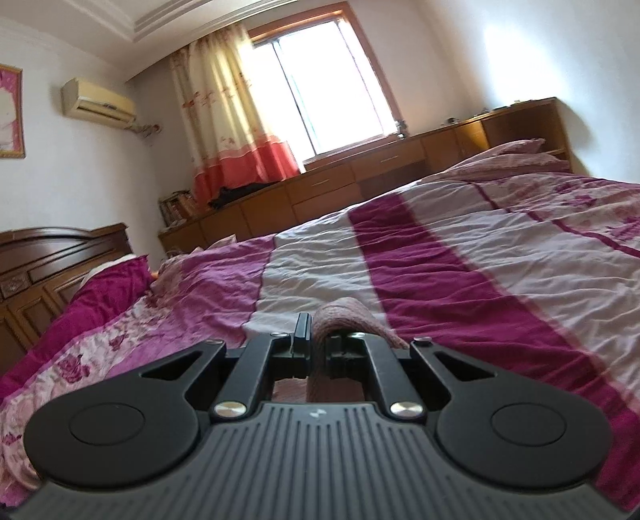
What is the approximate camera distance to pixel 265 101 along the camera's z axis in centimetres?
245.1

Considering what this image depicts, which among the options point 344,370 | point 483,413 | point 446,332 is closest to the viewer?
point 483,413

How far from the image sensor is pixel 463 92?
2.430 m

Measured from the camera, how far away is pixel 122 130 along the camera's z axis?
2.092 m

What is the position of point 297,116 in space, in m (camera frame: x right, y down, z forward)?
(-0.206, -1.246, 2.592)

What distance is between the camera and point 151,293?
46.26 inches

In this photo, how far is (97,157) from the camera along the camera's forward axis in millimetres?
1701

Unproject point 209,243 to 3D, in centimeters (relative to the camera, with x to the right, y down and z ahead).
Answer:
(-88.7, -5.5, 230.8)

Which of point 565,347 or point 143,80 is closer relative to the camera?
point 565,347

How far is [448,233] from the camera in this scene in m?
0.670

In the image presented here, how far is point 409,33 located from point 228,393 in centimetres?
328.4

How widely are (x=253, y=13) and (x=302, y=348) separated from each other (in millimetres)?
3129

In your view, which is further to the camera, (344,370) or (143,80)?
(143,80)

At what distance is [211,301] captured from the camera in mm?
823

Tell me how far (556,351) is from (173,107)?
3.162m

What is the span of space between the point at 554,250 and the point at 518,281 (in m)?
0.101

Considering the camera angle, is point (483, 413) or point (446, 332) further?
point (446, 332)

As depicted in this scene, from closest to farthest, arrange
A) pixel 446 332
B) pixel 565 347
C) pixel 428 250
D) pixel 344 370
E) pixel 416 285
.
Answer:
pixel 344 370, pixel 565 347, pixel 446 332, pixel 416 285, pixel 428 250

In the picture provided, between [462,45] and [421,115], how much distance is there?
0.867 meters

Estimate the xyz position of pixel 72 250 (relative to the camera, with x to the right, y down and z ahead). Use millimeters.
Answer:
(-1397, 0, 1259)

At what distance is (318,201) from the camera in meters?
2.259

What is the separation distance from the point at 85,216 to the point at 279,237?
1.427m

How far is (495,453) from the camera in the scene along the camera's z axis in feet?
0.124
